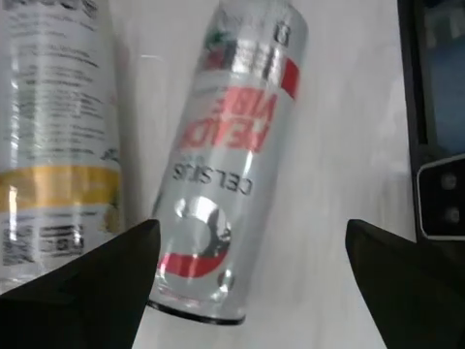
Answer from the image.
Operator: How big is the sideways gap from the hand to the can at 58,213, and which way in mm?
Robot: Left by 78 millimeters
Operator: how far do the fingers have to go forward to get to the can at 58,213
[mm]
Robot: Around 20 millimeters
